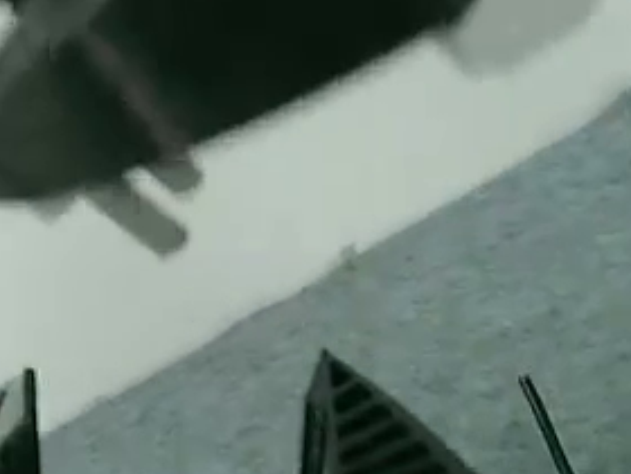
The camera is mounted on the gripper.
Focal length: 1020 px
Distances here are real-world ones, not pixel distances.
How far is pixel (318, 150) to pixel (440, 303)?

~0.126 m

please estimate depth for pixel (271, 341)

~0.582 m

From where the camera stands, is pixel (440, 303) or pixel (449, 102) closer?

pixel (440, 303)

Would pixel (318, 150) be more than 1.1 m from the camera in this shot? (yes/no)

no

